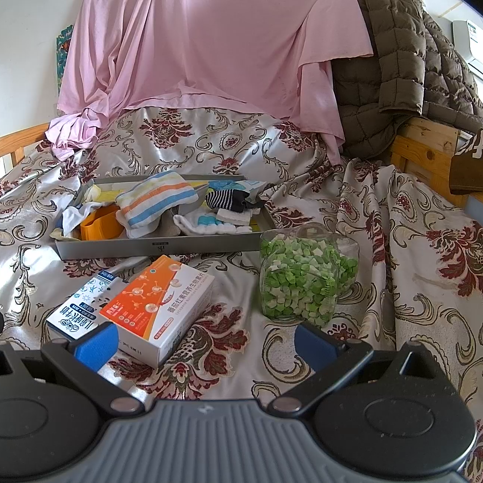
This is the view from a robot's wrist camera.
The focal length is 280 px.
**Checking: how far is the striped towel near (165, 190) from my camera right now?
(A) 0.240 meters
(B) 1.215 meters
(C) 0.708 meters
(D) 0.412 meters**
D

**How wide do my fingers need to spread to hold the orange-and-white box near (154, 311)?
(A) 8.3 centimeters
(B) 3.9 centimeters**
A

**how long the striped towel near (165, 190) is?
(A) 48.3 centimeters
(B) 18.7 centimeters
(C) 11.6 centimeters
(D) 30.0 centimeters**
C

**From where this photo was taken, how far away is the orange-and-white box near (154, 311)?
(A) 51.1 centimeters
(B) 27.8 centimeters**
B

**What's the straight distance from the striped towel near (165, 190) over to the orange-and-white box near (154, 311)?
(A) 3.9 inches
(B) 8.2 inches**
B

